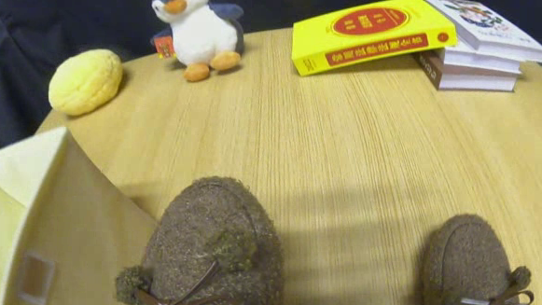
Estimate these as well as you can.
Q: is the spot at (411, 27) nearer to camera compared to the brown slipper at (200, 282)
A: no
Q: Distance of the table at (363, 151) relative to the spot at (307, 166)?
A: roughly 2.8 inches
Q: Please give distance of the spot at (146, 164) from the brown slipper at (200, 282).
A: roughly 13.4 inches
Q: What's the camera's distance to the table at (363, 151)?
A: roughly 14.0 inches
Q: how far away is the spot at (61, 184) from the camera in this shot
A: roughly 7.6 inches
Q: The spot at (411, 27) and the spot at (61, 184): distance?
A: roughly 19.3 inches
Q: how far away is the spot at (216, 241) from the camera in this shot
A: roughly 5.0 inches
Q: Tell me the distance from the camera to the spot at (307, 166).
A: roughly 14.0 inches
